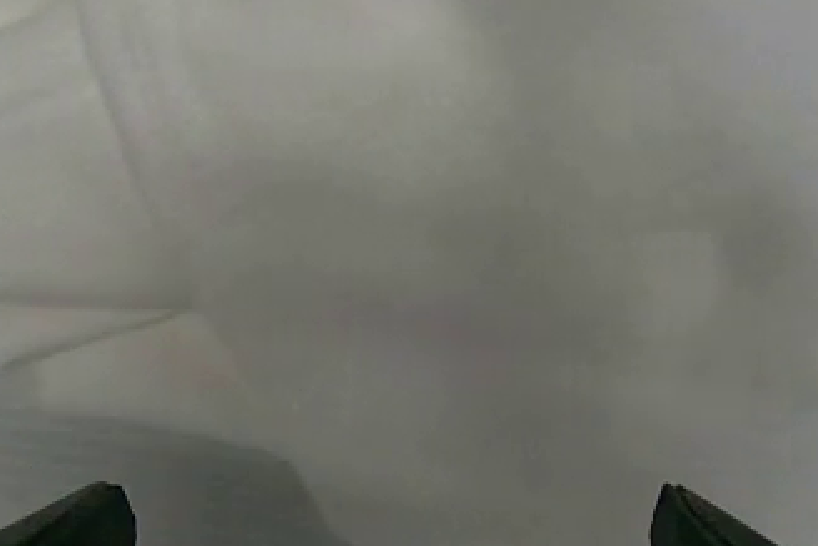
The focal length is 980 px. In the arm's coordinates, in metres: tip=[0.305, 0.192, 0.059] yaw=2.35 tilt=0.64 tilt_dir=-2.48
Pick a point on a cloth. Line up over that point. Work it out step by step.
Cloth: pixel (517, 158)
Going straight down, the gripper lands at: (381, 428)
Error right in the image: about 0.026 m
Error up in the image: about 0.052 m
Image right, in the arm's axes = (cos(yaw), sin(yaw)) = (cos(2.35), sin(2.35)) = (-0.703, 0.711)
Image up, in the arm's axes = (-sin(yaw), cos(yaw)) = (-0.711, -0.703)
Move = error right * image right + error up * image up = 0.026 * (-0.703, 0.711) + 0.052 * (-0.711, -0.703) = (-0.055, -0.018) m
New position = tip + move = (0.305, 0.192) + (-0.055, -0.018) = (0.250, 0.174) m
Distance to move = sqrt((-0.055)^2 + (-0.018)^2) = 0.058 m
Already lined up (within 0.02 m)? 0.058 >= 0.02, so no
